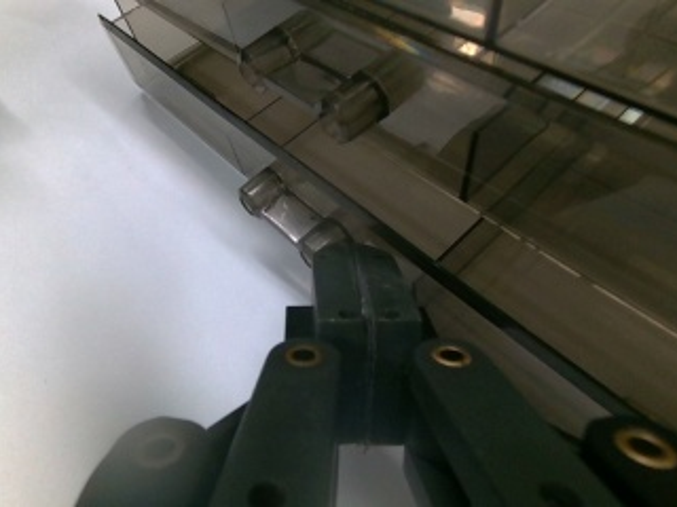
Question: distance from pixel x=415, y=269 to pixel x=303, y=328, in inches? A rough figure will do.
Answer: The distance is about 1 inch.

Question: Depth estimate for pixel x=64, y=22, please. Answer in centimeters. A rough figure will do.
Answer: Maybe 23 centimeters.

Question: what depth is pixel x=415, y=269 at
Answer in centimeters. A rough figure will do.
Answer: Roughly 9 centimeters.

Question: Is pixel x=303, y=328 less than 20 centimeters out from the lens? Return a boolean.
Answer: True

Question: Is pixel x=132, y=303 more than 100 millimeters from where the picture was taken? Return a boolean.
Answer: True

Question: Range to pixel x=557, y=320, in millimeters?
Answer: Roughly 95 millimeters from the viewpoint.

